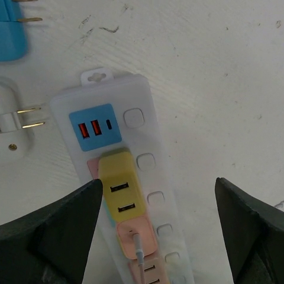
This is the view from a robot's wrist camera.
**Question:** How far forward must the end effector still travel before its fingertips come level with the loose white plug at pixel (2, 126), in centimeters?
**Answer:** 4.8 centimeters

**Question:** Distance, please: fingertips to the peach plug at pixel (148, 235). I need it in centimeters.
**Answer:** 7.3 centimeters

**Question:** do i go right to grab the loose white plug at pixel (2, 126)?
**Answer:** nope

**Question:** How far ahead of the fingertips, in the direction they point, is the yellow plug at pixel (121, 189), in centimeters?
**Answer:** 0.6 centimeters

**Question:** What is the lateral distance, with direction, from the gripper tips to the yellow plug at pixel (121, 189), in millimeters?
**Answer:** left 28 millimeters

